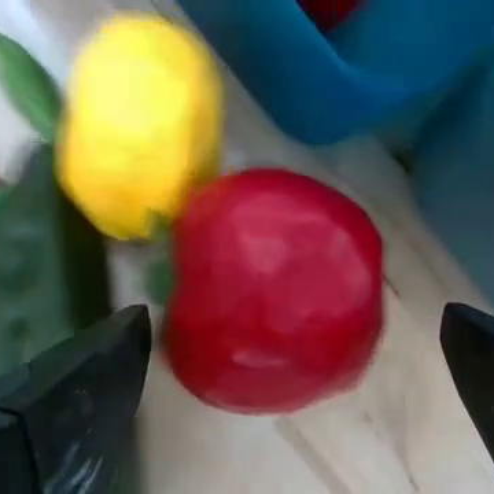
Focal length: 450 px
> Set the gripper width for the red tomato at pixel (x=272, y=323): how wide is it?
5.1 cm
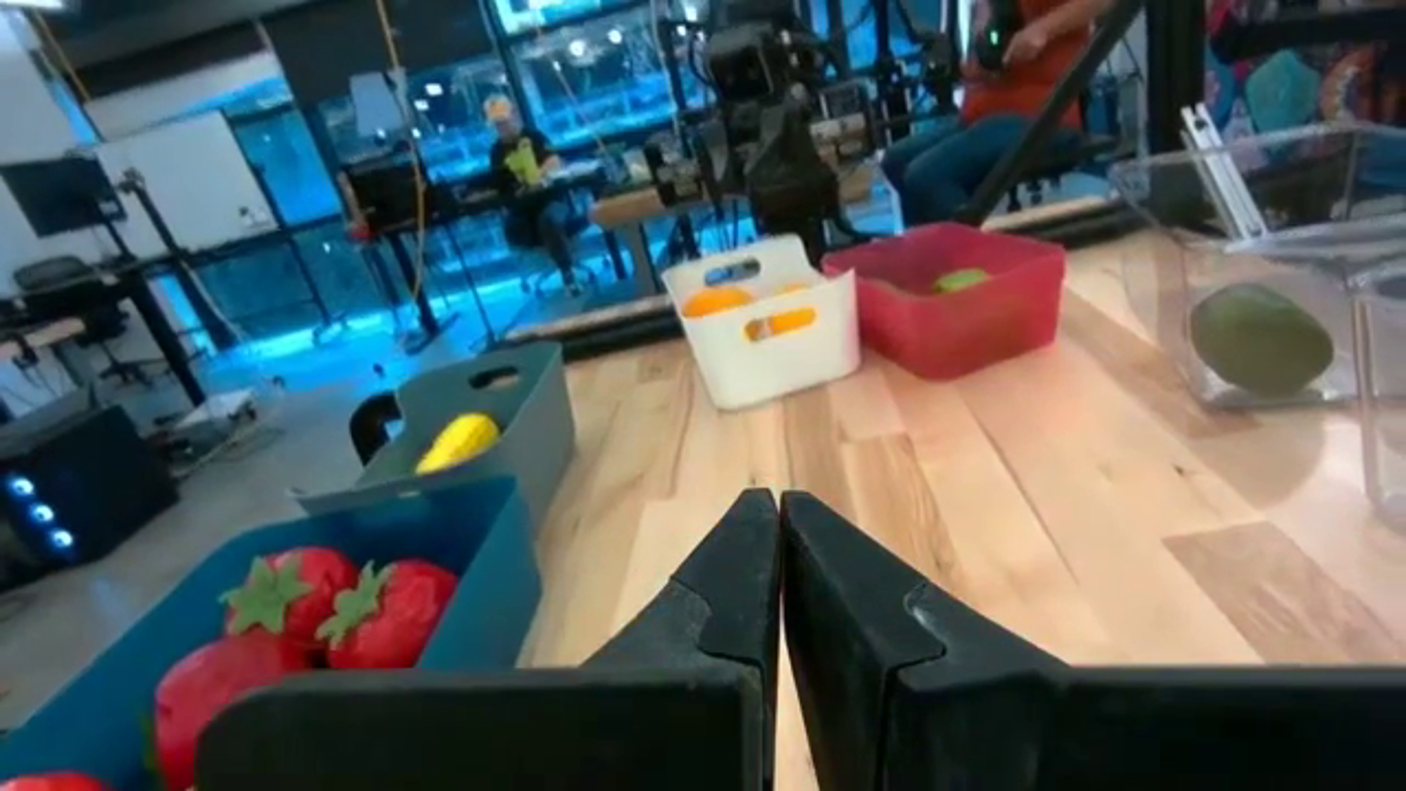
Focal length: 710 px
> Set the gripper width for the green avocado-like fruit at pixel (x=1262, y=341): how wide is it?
7.2 cm
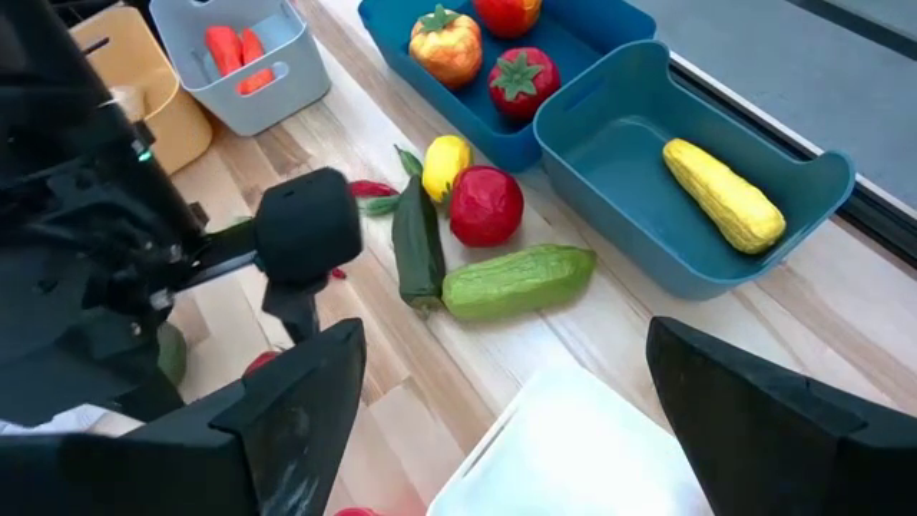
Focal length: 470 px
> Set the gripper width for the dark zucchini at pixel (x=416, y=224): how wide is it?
4.1 cm
